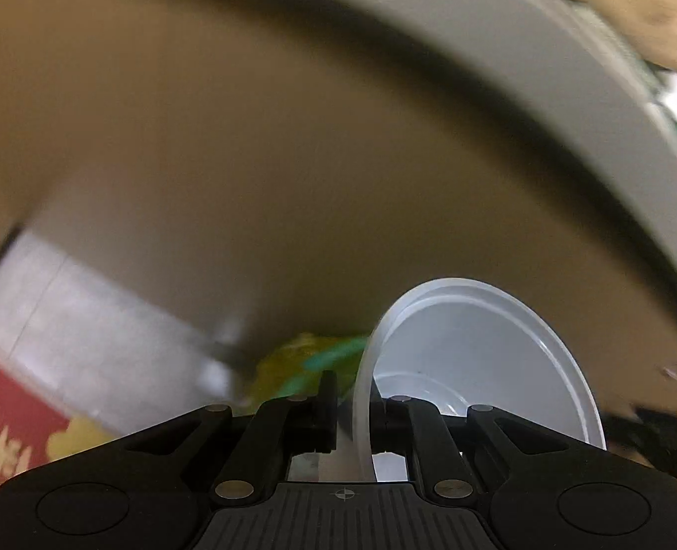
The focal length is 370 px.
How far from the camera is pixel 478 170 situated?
0.21 metres

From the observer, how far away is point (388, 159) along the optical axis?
8.90 inches

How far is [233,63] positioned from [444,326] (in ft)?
0.63

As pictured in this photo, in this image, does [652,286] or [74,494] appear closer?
[74,494]

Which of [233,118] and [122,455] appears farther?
[233,118]

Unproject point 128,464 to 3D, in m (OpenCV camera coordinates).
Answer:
(-0.043, 0.038, 0.060)

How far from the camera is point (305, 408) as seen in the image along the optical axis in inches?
4.14

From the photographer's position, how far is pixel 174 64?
0.654 feet

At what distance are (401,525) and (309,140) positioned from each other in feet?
0.73

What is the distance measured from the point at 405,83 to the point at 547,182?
0.343 feet

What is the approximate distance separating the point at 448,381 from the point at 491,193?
0.12m

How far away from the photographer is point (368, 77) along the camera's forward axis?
183 millimetres

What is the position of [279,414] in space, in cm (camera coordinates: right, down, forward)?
(-1.6, 3.7, 9.4)

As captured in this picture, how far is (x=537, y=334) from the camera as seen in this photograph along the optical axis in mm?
172

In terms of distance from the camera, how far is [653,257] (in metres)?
0.20

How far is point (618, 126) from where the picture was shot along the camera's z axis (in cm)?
14.1

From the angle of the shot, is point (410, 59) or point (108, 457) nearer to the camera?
point (108, 457)

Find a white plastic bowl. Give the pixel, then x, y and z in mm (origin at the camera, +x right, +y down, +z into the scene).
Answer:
(481, 356), at (74, 42, 181)
